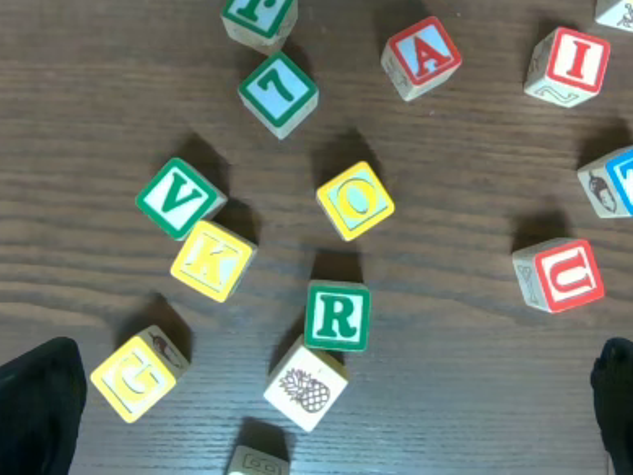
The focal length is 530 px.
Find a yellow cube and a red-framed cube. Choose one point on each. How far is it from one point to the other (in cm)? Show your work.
Yellow cube: pixel (353, 197), depth: about 25.9 cm
Red-framed cube: pixel (422, 59), depth: about 26.8 cm
Gap in the image plane: about 7.8 cm
Depth gap = 26.8 - 25.9 = 0.9 cm
Distance = sqrt(gap in the image plane^2 + depth gap^2) = sqrt(7.8^2 + 0.9^2) = 7.9 cm
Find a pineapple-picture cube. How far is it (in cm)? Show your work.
Position in the image: (306, 384)
Edge pixels: (283, 412), (327, 355)
Size in pixels = sqrt((327 - 283)^2 + (412 - 355)^2) = 72 px
Physical size: about 3.3 cm
Depth = focal length * physical size / size in pixels = 530 * 3.3 / 72 = 24.3 cm
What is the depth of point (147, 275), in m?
0.28
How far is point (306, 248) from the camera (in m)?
0.28
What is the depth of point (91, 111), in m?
0.29
